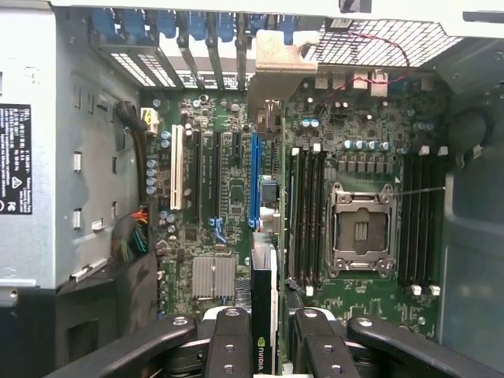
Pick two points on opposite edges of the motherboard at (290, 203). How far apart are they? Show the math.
Real size ≈ 31.2 cm
Edges: (152, 200), (441, 208)
Size in the image = √((441 − 152)² + (208 − 200)²) = 289 px
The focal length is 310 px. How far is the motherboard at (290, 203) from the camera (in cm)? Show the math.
Depth = focal length × real size / size in the image = 310 × 31.2 / 289 = 33.5 cm
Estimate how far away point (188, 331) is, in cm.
9.4
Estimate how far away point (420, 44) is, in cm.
24.1
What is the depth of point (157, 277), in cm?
30.5
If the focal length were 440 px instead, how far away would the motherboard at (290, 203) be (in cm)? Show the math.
Depth = focal length × real size / size in the image = 440 × 31.2 / 289 = 47.5 cm
